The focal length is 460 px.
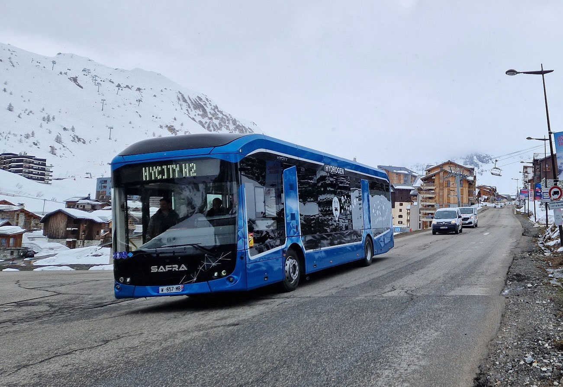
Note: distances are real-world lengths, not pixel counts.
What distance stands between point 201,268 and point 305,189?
3.64 metres

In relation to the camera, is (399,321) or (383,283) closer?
(399,321)

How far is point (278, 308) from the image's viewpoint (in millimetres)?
7609

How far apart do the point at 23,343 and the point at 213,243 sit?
3.04 metres

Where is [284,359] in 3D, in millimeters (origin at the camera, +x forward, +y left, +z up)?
(4805, -27, -1741)

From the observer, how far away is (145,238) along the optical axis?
798cm

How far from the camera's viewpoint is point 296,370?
446cm

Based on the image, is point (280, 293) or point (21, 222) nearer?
point (280, 293)

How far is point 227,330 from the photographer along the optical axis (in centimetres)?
623

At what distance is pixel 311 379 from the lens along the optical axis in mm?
4215

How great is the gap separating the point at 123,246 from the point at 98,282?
710cm

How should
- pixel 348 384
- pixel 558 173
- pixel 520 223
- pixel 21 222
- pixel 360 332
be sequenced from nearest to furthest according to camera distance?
1. pixel 348 384
2. pixel 360 332
3. pixel 558 173
4. pixel 520 223
5. pixel 21 222

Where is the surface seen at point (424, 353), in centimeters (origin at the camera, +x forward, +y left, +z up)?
(500, -156, -175)

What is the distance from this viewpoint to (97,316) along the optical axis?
315 inches

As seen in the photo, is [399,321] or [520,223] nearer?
[399,321]

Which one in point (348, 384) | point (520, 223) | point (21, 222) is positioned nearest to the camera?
point (348, 384)

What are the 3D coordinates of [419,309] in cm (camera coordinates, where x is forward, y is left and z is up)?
(729, -220, -184)

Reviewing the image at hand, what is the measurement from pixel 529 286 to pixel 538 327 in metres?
3.81

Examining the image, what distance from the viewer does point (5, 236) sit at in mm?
58062

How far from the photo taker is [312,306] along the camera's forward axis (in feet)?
25.2

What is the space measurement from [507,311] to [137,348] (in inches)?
217

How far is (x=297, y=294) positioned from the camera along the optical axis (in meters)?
9.11

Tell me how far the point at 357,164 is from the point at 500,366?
33.2 feet
